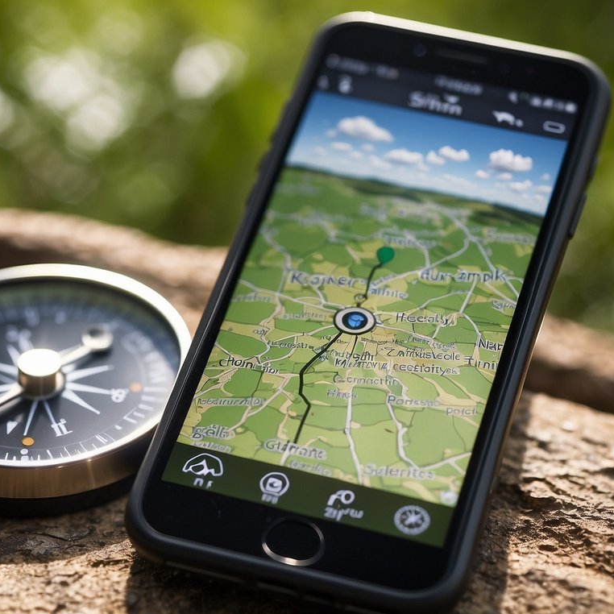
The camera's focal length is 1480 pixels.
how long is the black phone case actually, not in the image Estimated 12.8 cm.
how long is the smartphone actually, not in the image Estimated 13.5 cm.
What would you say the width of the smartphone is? Somewhere near 7.2 cm.
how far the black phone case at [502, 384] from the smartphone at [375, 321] About 3.4 cm apart.
